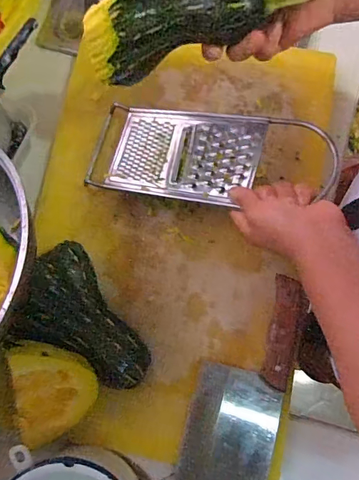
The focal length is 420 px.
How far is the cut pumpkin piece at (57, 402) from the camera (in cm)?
41.6
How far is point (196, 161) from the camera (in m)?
0.47
